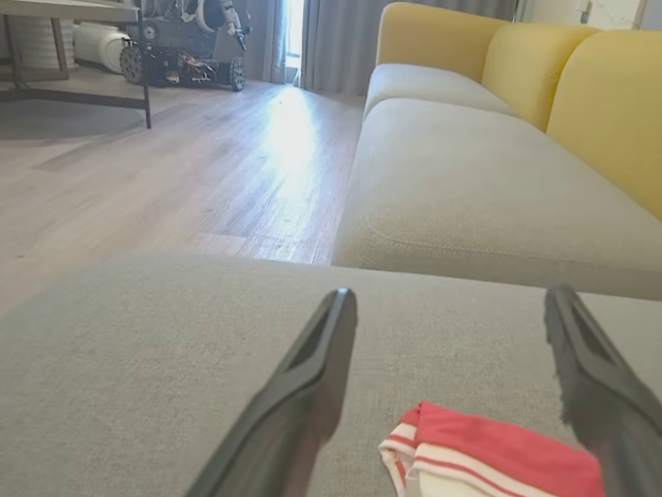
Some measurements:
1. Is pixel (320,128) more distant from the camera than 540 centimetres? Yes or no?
no
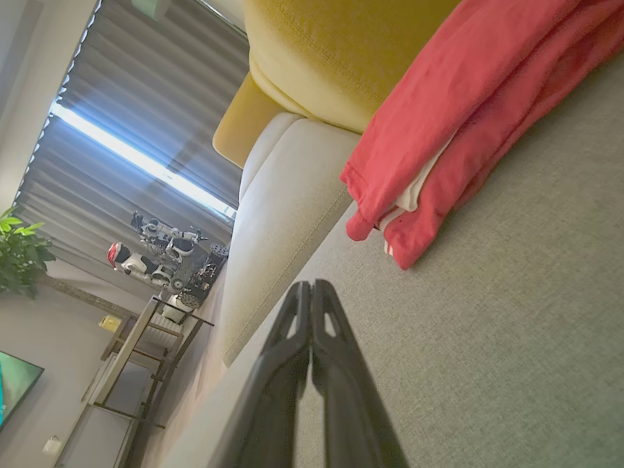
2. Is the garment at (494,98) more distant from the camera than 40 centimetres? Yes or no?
no
